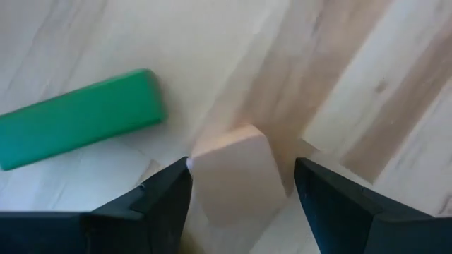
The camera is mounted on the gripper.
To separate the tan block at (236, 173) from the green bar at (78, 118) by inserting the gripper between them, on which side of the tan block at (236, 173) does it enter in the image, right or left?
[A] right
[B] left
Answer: [B] left
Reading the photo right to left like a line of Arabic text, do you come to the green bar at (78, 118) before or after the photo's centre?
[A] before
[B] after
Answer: [B] after
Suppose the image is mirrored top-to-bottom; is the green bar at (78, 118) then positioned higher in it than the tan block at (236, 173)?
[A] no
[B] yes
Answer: [A] no
